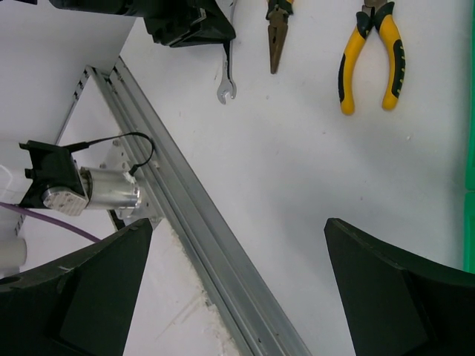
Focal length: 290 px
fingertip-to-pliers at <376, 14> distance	238 mm
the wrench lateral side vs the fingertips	left
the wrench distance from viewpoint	383 mm
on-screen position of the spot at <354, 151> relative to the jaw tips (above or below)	above
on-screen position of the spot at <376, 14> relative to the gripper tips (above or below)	above
